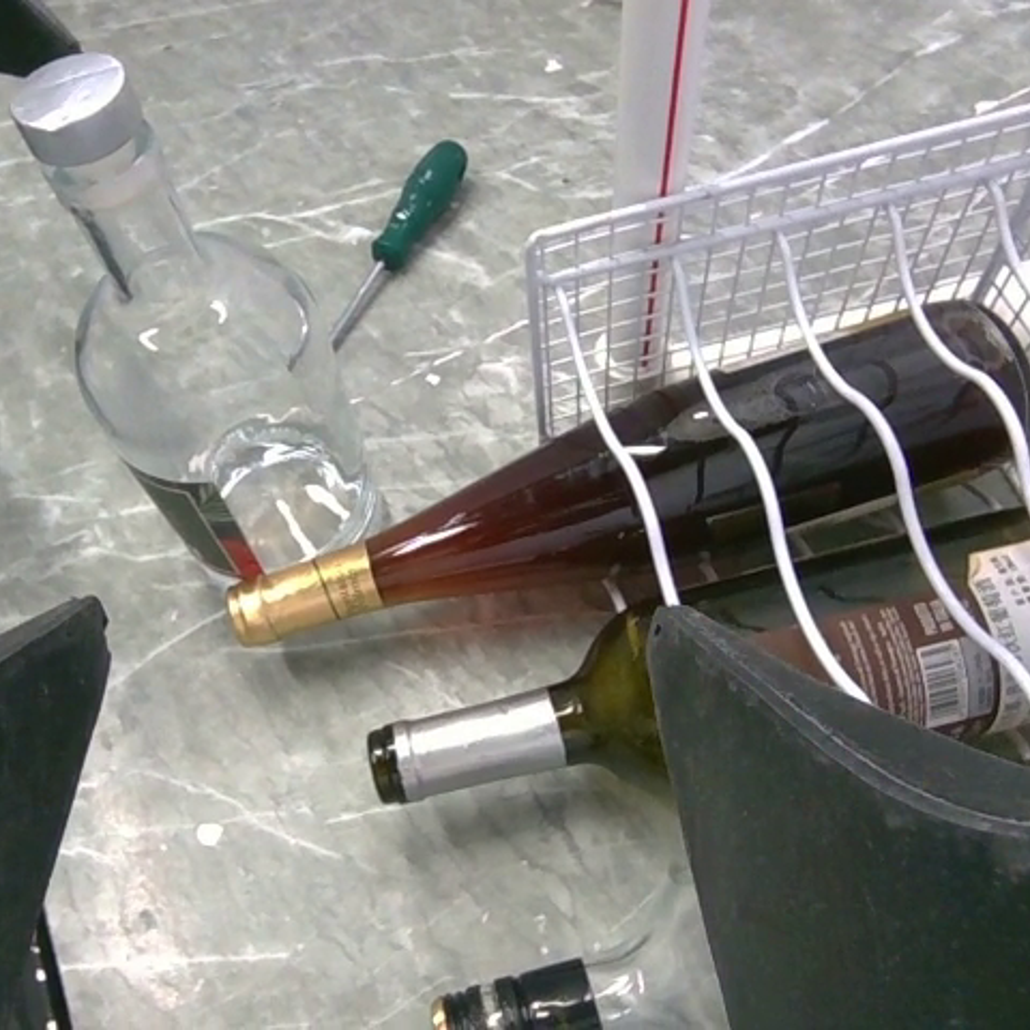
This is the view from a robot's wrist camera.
**Question:** Moving the rack at (1018,209) which way, right or left, would make it less off-centre in the picture? Format: JSON
**Answer:** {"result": "left"}

**Question:** If a text caption were centered exactly between the gold cap at (318,591) and the silver cap at (78,112), on which side of the caption would the silver cap at (78,112) be: left or right? Format: JSON
**Answer:** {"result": "left"}

